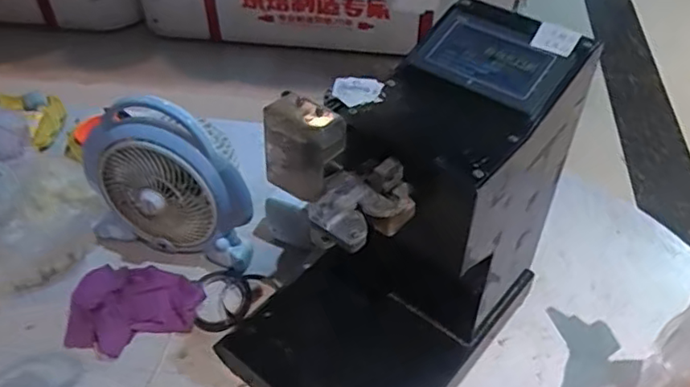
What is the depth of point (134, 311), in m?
0.834
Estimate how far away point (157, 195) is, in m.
0.824
